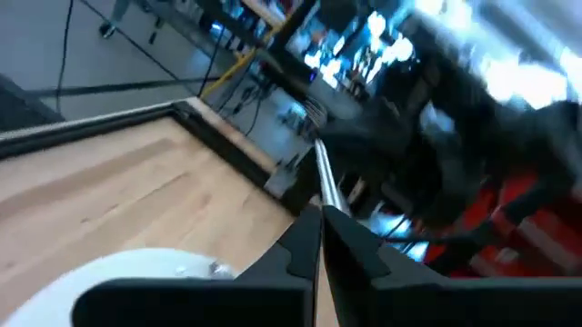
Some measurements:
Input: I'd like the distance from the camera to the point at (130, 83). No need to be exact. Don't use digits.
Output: two hundred twenty-six centimetres
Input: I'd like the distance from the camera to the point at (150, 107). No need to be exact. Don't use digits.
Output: sixty-six centimetres
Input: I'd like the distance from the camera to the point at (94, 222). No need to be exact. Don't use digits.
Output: thirty-nine centimetres
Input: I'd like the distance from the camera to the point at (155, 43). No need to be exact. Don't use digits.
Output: three hundred thirteen centimetres
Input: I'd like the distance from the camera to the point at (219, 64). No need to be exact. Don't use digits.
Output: three hundred twenty-five centimetres
